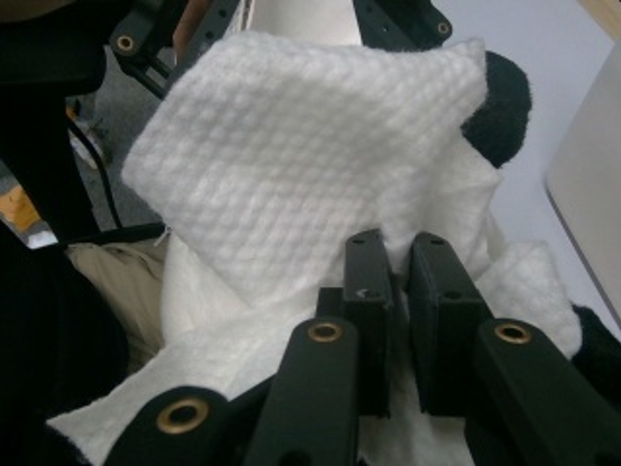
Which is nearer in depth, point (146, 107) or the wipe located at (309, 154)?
Pretty sure it's the wipe located at (309, 154).
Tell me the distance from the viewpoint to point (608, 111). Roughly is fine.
0.26m.
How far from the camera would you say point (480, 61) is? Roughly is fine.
Roughly 0.12m.
